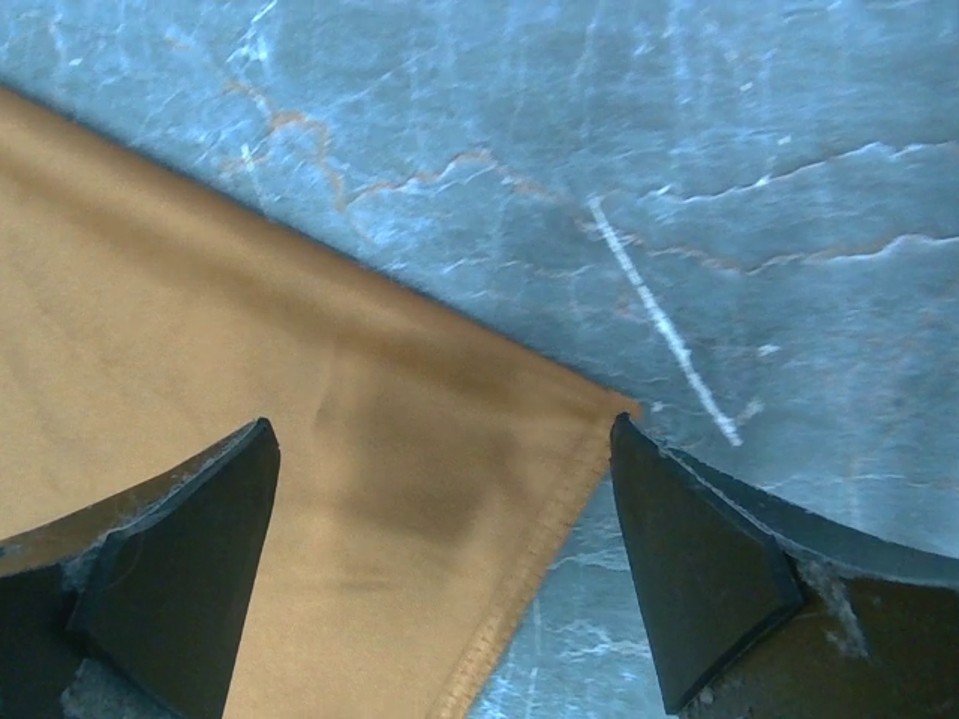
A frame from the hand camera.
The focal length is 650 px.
Distance of the soft orange-brown cloth napkin at <75, 315> from the gripper fingertips? In meters, please. Digits only.
0.109
